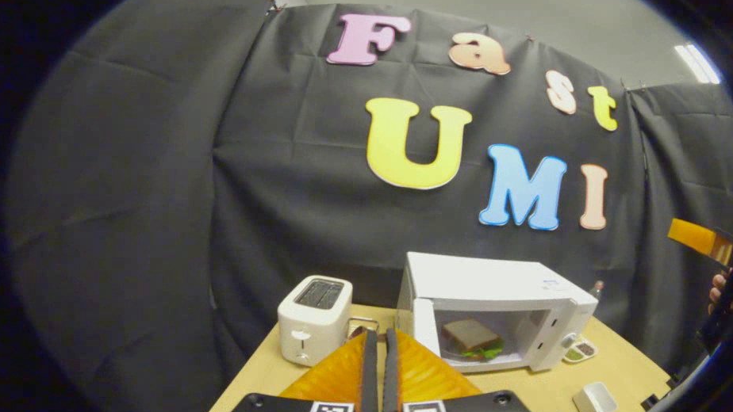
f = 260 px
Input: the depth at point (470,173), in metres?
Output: Roughly 0.80 metres.
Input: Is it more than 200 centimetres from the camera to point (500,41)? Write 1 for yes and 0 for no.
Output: 0
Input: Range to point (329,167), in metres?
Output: Roughly 0.77 metres.
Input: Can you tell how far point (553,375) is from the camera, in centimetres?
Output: Roughly 38 centimetres.
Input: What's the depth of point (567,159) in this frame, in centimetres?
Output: Roughly 79 centimetres.
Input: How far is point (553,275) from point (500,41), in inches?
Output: Roughly 41 inches.
